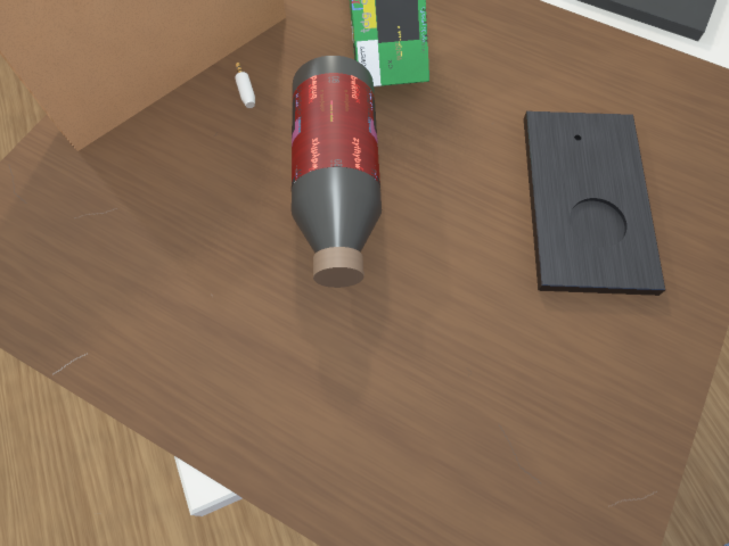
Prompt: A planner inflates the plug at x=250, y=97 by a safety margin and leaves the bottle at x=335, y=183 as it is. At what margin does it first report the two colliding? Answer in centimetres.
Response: 3.6 cm.

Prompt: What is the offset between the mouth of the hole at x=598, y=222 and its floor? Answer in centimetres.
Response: 0.4 cm.

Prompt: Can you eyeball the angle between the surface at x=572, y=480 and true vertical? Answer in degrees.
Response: 90 deg.

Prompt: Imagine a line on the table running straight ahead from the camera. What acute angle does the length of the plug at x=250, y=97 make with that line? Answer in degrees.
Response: 17 deg.

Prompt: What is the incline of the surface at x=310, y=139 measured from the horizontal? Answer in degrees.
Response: 30 deg.

